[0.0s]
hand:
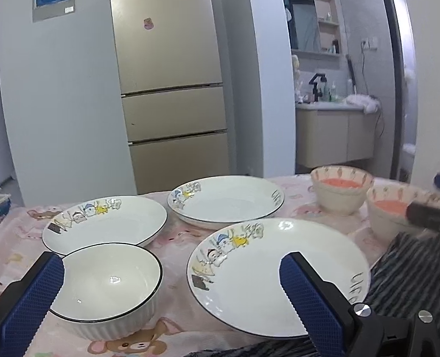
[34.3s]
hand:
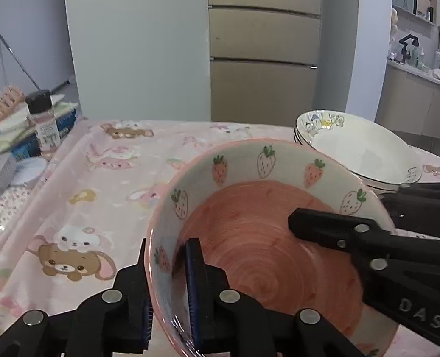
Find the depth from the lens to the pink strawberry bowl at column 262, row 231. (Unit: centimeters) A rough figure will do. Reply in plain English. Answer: The depth is 16cm.
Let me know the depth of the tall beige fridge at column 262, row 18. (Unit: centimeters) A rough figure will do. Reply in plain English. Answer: 100cm or so.
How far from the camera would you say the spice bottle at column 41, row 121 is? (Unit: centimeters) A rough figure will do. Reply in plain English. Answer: 31cm from the camera.
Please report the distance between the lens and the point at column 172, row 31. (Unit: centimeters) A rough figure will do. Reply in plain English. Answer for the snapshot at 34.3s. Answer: The camera is 145cm from the point at column 172, row 31.
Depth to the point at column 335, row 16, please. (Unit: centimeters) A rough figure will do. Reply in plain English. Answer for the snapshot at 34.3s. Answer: 125cm.
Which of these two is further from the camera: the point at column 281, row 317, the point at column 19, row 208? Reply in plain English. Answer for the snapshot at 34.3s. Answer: Farther: the point at column 19, row 208
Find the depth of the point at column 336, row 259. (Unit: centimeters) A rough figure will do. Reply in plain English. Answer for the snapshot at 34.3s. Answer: That's 14cm.
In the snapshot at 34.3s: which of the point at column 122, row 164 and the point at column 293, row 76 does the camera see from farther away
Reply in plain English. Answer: The point at column 293, row 76 is more distant.
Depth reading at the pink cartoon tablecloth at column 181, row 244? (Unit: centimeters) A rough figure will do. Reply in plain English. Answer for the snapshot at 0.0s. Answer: About 37cm.
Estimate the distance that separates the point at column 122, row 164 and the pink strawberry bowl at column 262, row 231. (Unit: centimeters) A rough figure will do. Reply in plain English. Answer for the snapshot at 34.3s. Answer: Straight line: 24cm.
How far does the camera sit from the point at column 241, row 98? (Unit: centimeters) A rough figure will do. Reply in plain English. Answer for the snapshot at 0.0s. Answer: 176cm.
